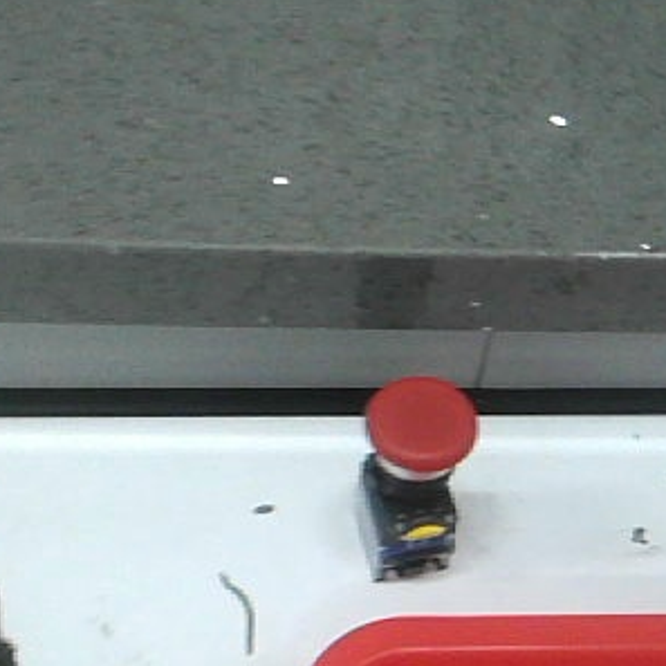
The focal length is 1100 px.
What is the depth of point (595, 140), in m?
0.441
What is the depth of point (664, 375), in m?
0.466
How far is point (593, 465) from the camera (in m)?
0.453
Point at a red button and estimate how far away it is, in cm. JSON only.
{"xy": [422, 427], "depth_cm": 36.4}
